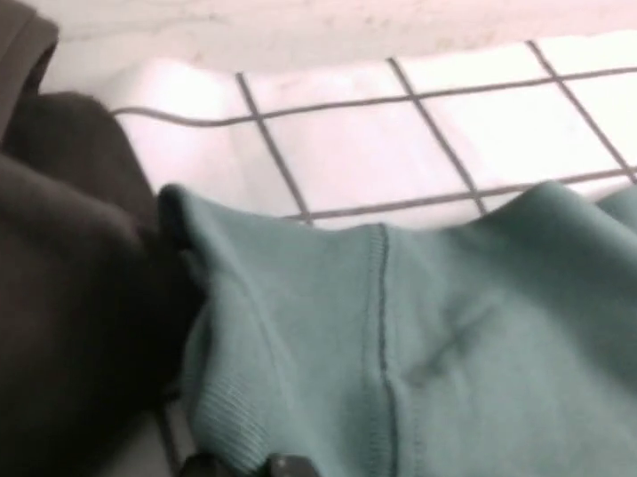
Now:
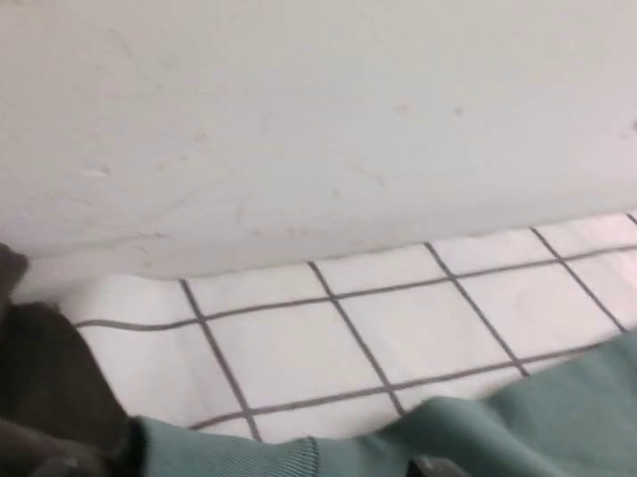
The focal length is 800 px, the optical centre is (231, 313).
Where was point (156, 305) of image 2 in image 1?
[207, 97]
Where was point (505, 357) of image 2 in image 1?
[615, 165]
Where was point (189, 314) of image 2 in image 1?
[244, 111]
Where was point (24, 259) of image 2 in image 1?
[54, 27]
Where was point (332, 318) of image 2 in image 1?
[412, 119]
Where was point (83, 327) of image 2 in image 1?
[120, 114]
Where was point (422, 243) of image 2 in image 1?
[524, 41]
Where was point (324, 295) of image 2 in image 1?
[404, 94]
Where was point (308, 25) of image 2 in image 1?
out of view
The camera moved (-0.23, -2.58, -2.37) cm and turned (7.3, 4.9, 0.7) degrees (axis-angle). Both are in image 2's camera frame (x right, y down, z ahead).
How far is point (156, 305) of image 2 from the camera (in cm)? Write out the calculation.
In image 1: (207, 97)
Lens distortion: small
With the camera's turn undone = (207, 97) rotated by (-7.3, -4.9, -0.7) degrees = (138, 203)
Parallax in y = 203 − 305 = -102 px
Pixels from centre = 203 − 313 = -110 px
Depth = (focal length × move down − pixels from centre × move ahead) ÷ parallax = (800 × (-2.58) − (-110) × (-2.37)) ÷ (-102) = (-2064 − 260.7) ÷ (-102) = -2324.7 ÷ (-102) = 22.8 cm
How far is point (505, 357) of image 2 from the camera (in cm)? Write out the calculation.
In image 1: (615, 165)
Lens distortion: small
With the camera's turn undone = (615, 165) rotated by (-7.3, -4.9, -0.7) degrees = (528, 268)
Parallax in y = 268 − 357 = -89 px
Pixels from centre = 268 − 313 = -45 px
Depth = (focal length × move down − pixels from centre × move ahead) ÷ parallax = (800 × (-2.58) − (-45) × (-2.37)) ÷ (-89) = (-2064 − 106.65) ÷ (-89) = -2170.65 ÷ (-89) = 24.4 cm
